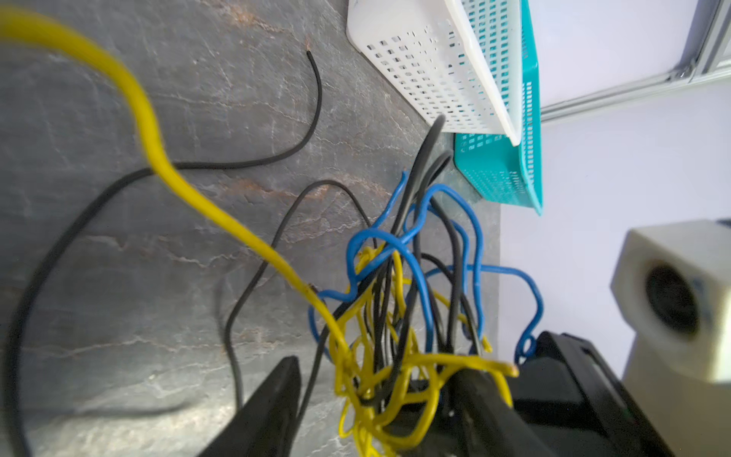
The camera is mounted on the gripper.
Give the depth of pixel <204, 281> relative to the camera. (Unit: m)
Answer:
0.138 metres
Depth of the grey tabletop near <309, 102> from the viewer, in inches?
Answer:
7.8 inches
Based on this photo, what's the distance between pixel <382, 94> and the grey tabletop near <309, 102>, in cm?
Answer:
10.7 centimetres
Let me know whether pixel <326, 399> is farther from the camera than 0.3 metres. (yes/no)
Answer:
no
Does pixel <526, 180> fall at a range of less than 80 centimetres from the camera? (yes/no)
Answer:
yes
